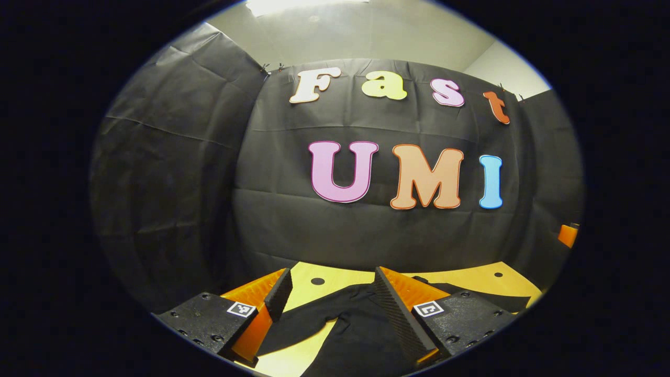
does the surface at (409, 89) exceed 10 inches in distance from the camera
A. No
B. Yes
B.
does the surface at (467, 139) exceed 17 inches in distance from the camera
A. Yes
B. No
A.
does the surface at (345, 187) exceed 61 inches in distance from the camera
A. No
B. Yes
A.
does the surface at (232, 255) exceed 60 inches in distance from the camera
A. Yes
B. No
B.
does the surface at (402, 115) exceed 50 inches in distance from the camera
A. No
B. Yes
A.
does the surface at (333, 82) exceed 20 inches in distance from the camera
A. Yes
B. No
A.
